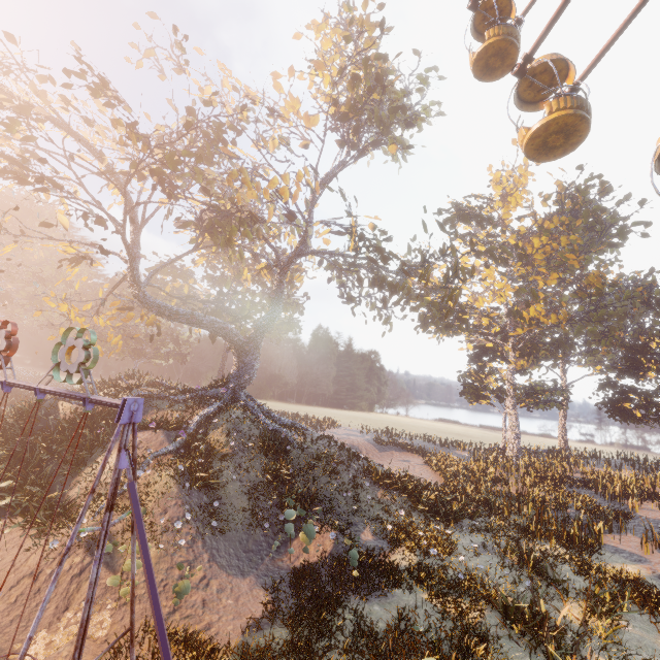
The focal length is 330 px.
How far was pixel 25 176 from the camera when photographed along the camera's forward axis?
15969 mm

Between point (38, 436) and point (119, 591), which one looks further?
point (38, 436)

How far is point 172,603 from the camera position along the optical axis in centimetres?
1016

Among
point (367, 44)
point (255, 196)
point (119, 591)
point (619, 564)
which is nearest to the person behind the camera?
point (119, 591)

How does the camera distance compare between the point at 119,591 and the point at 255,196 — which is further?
the point at 255,196

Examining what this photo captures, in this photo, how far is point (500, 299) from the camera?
3106 centimetres

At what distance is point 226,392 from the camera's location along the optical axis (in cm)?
2230

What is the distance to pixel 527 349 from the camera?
35.5 meters

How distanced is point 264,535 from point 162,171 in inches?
692

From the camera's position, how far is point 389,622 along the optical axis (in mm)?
10094

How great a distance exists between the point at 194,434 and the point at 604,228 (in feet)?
130

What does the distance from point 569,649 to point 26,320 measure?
98315 mm

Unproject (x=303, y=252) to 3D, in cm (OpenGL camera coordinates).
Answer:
(-199, 589, -2498)

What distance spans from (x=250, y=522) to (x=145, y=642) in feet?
19.8

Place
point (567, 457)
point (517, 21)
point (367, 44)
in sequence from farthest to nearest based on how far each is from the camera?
1. point (567, 457)
2. point (367, 44)
3. point (517, 21)

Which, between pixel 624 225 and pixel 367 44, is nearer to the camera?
pixel 367 44

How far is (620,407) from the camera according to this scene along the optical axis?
27.2 meters

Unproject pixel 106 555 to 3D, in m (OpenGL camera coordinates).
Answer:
(-7.29, -7.36, -10.77)

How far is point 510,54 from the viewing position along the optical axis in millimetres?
12086

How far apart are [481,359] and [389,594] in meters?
30.7

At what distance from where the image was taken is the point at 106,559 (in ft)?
35.0

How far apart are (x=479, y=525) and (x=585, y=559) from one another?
443 centimetres

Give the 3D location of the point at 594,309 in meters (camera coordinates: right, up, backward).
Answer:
(22.71, 1.73, -28.33)
